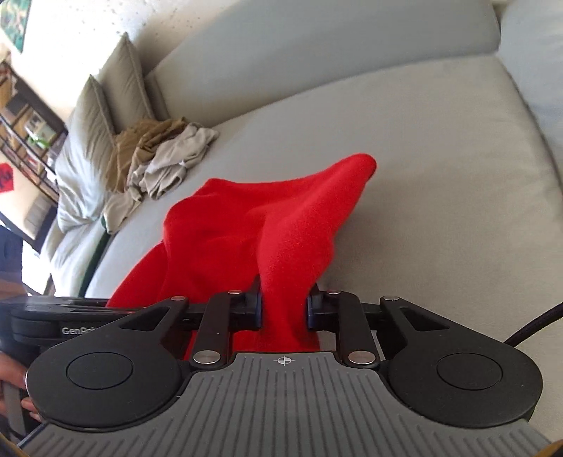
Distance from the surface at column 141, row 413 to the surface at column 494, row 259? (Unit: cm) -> 20.3
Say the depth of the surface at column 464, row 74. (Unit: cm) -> 26.9
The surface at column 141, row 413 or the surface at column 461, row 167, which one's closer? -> surface at column 141, row 413
